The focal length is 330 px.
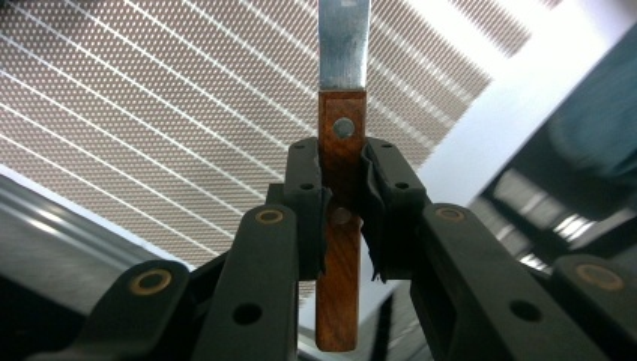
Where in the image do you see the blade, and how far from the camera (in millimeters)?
(343,45), 90 millimeters

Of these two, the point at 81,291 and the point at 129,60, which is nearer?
the point at 129,60

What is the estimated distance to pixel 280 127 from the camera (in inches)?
5.50

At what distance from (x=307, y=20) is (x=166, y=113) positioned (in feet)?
0.225

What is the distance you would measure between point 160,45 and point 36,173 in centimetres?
7.8

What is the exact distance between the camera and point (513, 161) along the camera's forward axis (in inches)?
6.01

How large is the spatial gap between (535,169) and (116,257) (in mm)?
206

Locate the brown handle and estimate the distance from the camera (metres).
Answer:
[341,218], 0.098 metres

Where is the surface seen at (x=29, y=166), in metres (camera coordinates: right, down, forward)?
(-0.122, -0.006, 0.137)

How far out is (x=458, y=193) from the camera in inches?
6.04

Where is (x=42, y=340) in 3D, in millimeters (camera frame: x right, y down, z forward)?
(-142, 83, 168)

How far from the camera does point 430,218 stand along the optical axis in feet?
0.236

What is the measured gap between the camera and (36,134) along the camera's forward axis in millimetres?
132

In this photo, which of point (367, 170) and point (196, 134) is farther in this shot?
point (196, 134)

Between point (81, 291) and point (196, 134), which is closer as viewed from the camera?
point (196, 134)

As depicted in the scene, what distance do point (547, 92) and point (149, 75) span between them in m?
0.168

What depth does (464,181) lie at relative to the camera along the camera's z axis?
0.497ft

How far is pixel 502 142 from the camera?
0.480 feet

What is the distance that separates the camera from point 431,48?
13.3 centimetres
